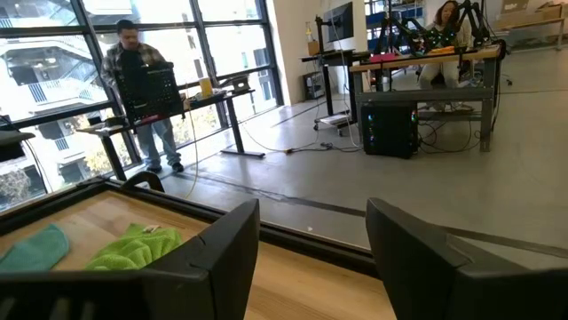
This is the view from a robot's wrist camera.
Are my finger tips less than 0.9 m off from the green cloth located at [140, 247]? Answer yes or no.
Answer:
Yes.
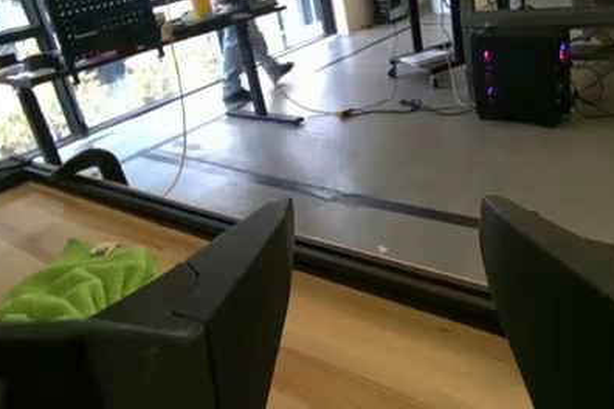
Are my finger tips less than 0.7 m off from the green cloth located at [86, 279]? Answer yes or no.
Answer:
Yes.
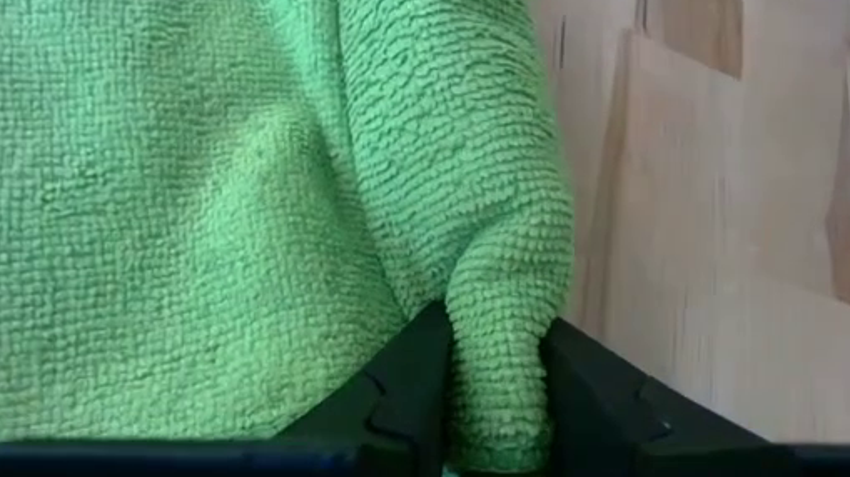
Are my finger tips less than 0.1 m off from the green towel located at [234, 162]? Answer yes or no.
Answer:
Yes.
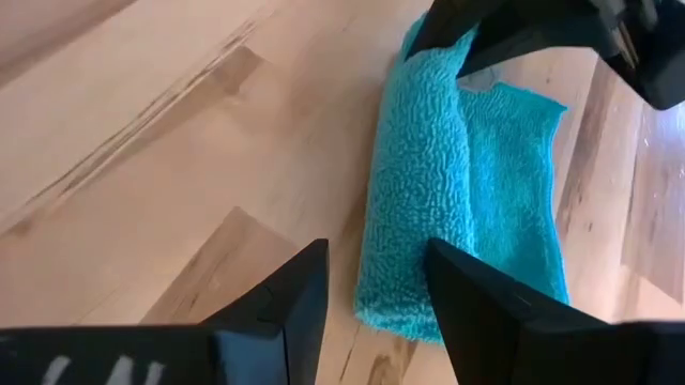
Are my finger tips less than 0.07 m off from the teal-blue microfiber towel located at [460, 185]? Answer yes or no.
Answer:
Yes.
